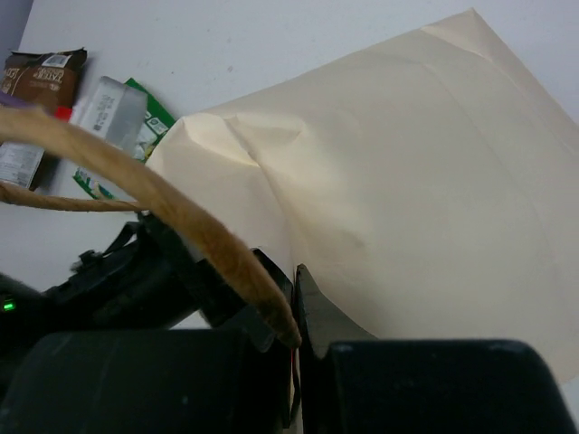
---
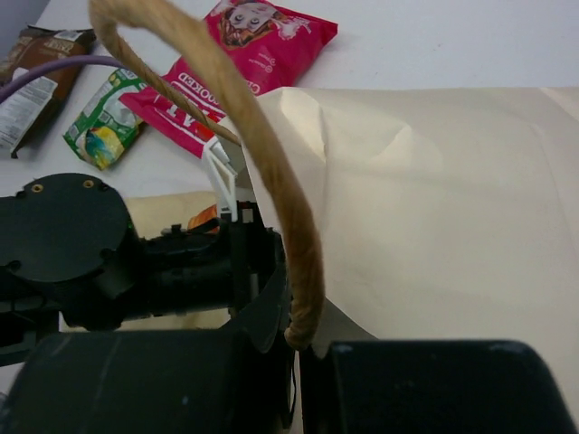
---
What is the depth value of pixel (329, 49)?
The distance from the camera to pixel (329, 49) is 49.4 cm.
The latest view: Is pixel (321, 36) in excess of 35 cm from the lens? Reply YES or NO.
YES
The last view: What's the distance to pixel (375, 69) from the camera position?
Along the camera's viewing axis, pixel (375, 69) is 46.4 cm out.
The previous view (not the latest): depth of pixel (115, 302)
Pixel (115, 302) lies at roughly 20.5 cm from the camera.
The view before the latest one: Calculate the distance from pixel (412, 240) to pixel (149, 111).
The Euclidean distance from pixel (412, 240) to pixel (149, 111) measures 39.2 cm.
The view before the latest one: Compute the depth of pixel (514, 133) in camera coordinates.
The camera's distance to pixel (514, 133) comes out to 31.3 cm.
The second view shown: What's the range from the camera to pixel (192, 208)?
The camera's distance to pixel (192, 208) comes out to 39.0 cm.
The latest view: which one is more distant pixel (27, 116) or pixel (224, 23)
Ranking pixel (27, 116) and pixel (224, 23) by depth, the farther comes out as pixel (27, 116).
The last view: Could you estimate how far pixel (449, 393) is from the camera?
The depth of pixel (449, 393) is 3.1 cm.
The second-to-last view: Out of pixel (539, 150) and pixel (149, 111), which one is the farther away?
Measured from the camera, the farther of pixel (539, 150) and pixel (149, 111) is pixel (149, 111).
